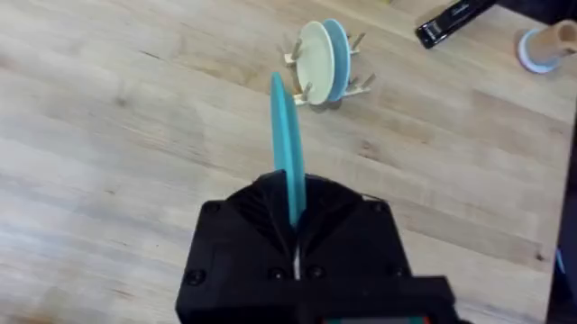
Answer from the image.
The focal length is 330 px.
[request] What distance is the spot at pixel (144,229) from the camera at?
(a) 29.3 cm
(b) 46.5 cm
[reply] b
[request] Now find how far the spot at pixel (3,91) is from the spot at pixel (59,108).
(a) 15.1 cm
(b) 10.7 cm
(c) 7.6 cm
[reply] c
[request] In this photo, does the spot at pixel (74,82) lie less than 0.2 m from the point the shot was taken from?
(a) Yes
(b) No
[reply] b
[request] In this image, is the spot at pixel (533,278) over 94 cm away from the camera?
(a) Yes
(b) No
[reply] b
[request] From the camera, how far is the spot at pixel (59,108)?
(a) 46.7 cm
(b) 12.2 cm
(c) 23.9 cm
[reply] a
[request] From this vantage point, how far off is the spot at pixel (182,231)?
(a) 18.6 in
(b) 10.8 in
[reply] a
